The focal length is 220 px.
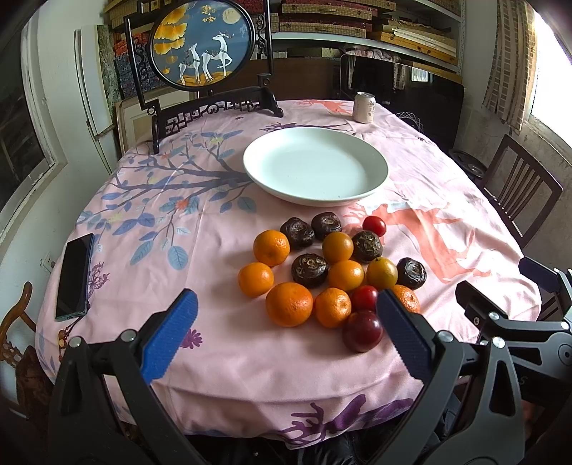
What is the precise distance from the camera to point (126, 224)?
30.2cm

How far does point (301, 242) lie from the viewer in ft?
0.842

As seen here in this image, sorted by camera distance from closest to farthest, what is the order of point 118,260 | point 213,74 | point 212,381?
point 212,381 → point 118,260 → point 213,74

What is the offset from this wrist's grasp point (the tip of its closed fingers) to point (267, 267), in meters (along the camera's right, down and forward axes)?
(-0.019, 0.007, 0.094)

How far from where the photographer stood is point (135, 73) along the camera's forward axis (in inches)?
14.15

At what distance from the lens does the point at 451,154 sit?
110.0 centimetres

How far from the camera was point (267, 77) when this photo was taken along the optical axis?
560 mm

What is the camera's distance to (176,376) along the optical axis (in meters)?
0.149

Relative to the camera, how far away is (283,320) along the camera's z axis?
0.599ft

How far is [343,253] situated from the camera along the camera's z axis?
0.238 m

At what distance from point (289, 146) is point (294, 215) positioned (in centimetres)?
19.4

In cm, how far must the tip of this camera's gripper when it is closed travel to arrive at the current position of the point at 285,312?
6.4

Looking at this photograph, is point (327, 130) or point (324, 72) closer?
point (327, 130)

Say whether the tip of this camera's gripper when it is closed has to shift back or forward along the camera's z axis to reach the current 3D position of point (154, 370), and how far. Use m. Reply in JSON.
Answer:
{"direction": "back", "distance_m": 0.072}

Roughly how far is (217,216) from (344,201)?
179mm

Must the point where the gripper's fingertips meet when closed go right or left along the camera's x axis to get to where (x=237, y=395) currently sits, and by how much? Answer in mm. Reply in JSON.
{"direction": "left", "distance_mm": 39}

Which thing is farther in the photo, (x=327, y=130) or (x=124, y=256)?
(x=327, y=130)

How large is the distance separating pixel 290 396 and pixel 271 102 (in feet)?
2.262

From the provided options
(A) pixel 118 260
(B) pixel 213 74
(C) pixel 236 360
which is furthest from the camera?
(B) pixel 213 74

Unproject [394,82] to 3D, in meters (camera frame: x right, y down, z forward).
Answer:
(0.680, -0.903, 1.029)

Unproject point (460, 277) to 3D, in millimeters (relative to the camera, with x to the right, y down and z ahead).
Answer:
(233, 67, 219)

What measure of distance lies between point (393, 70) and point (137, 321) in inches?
61.74

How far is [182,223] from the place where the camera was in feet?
0.985

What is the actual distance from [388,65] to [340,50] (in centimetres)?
33.1

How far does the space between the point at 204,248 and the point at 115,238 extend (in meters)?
0.174

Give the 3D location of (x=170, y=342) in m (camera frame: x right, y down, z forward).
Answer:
(-0.049, 0.049, 0.075)

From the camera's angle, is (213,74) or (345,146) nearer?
(345,146)
